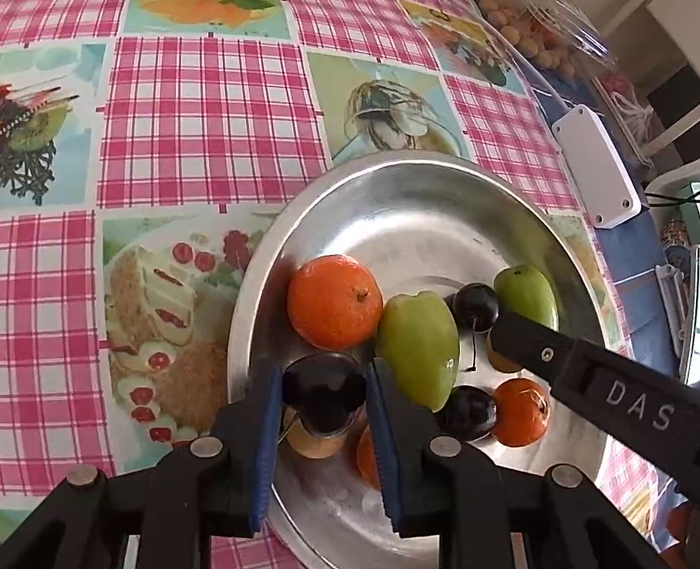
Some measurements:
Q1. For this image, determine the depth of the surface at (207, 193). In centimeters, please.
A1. 18.4 centimeters.

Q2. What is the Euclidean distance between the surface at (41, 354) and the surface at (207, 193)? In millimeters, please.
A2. Close to 108 millimeters.

